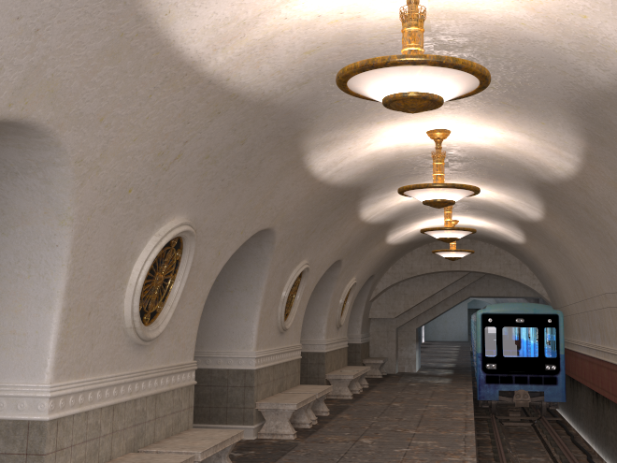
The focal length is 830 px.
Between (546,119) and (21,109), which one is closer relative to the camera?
(21,109)

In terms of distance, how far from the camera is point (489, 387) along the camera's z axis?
813 inches

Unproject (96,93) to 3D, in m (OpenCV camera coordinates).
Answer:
(-1.33, -0.88, 5.28)

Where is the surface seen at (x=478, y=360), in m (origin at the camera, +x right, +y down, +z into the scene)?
(4.26, 3.23, 20.78)

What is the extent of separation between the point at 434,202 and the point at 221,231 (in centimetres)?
259

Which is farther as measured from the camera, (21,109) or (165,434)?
(165,434)

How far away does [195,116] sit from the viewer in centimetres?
660

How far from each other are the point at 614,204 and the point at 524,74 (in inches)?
132

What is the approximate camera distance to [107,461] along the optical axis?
7.27 meters

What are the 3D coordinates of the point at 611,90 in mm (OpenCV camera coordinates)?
(2489, -1156, 6626)

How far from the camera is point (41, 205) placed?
5.96 metres

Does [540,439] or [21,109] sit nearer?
[21,109]

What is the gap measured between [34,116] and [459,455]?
7.59m

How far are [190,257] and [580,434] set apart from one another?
1462cm

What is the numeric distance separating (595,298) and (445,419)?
3712 millimetres

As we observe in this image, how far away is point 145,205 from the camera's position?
7.01 metres

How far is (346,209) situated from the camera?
1347 centimetres

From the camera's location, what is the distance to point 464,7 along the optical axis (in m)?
5.97

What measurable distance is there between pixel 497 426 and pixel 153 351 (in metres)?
14.8

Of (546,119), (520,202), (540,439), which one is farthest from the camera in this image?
(540,439)

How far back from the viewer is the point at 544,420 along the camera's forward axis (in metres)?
21.1

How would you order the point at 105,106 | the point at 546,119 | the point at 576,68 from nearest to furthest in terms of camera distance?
the point at 105,106, the point at 576,68, the point at 546,119

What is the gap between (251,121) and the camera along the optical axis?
294 inches
